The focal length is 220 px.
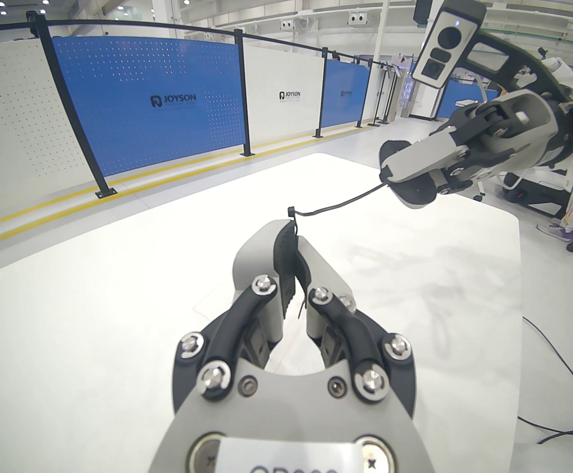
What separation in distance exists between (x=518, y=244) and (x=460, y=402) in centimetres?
34.5

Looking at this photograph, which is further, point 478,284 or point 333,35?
point 333,35

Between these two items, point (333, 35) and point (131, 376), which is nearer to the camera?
point (131, 376)

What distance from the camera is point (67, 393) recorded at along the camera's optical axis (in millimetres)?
171

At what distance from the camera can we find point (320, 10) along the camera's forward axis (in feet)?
12.97

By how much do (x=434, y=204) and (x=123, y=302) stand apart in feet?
1.95

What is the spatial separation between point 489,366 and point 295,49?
330.2 cm

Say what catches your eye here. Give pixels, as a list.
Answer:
- thin black zip tie (340, 205)

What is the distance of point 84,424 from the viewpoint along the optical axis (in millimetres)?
156

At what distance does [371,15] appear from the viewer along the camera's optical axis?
3.72 metres

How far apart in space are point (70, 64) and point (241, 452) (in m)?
2.07

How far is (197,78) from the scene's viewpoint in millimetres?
1755

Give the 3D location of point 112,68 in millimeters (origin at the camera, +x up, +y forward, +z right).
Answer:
(1131, 1326, -1203)

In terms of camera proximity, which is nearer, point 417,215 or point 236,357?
point 236,357

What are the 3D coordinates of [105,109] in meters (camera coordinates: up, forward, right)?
(0.886, 1.408, -1.303)

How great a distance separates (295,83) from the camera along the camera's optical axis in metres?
2.58

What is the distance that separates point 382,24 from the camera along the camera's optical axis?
3.55 m

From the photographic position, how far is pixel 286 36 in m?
4.07
